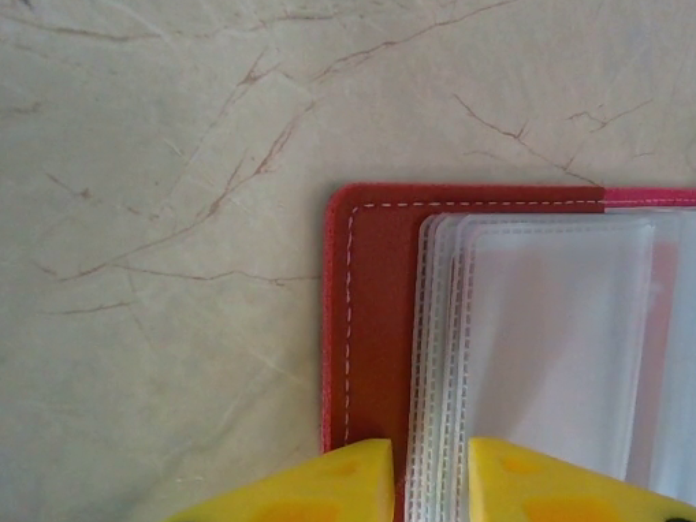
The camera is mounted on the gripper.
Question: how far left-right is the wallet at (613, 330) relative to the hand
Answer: right: 4.0 cm

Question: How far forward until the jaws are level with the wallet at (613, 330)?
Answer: 3.0 cm

